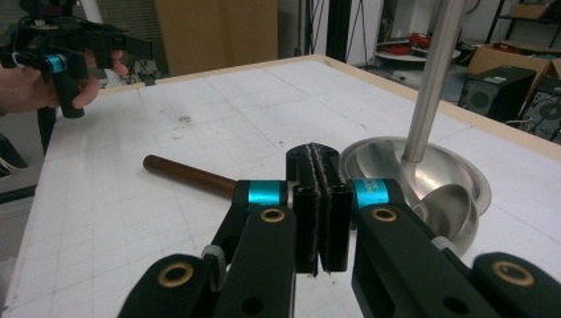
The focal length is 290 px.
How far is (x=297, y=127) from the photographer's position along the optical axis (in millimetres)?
389

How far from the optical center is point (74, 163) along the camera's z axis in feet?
1.07

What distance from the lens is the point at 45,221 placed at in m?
0.25

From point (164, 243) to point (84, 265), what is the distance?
58 mm

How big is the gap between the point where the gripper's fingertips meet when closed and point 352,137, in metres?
0.27

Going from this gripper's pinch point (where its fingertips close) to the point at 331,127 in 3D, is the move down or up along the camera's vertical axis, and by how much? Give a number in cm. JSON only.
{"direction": "up", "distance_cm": 4.8}

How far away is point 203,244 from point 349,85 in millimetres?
404

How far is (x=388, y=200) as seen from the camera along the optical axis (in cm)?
7.7

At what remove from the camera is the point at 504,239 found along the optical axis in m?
0.22

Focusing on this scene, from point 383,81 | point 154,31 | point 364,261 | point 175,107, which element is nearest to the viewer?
point 364,261

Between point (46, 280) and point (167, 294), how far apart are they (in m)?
0.22

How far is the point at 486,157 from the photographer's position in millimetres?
318

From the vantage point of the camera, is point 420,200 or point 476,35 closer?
point 420,200

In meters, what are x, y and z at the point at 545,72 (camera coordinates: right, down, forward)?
(1.745, -0.566, 1.880)

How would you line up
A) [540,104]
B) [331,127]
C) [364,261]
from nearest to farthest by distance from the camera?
[364,261] → [331,127] → [540,104]

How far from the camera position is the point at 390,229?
6.2 cm

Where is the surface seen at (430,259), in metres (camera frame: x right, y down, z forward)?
(0.028, 0.019, 0.054)

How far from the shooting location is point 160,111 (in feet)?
1.46

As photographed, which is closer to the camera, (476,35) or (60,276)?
(60,276)

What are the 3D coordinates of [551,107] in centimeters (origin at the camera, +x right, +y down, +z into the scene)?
(121.9, -22.7, 128.8)

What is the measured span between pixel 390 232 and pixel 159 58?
8.409ft

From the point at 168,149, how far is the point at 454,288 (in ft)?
1.14

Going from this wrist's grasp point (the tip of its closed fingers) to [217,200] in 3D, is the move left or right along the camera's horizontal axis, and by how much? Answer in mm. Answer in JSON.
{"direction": "left", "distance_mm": 68}

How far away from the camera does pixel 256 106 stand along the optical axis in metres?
0.45

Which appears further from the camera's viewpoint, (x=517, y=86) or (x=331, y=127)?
(x=517, y=86)

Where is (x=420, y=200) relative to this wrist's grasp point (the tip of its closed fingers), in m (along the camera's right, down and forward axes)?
(0.104, 0.028, 0.119)

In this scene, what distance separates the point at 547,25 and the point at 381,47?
1313mm
